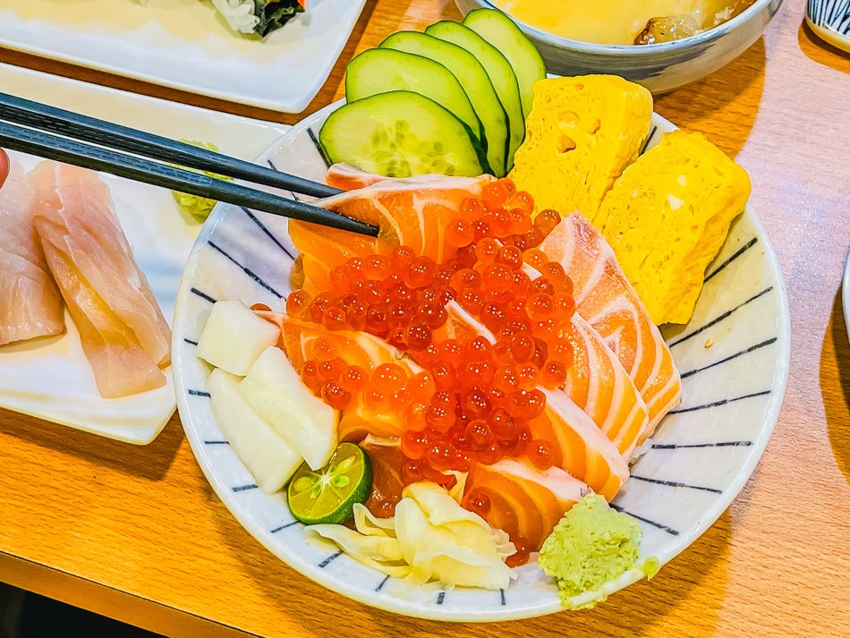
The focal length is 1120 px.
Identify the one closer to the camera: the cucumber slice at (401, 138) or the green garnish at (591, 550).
green garnish

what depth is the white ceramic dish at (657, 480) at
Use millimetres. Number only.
341

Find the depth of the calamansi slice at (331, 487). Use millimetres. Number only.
337

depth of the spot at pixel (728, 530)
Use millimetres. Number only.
366

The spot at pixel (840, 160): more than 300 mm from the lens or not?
Yes

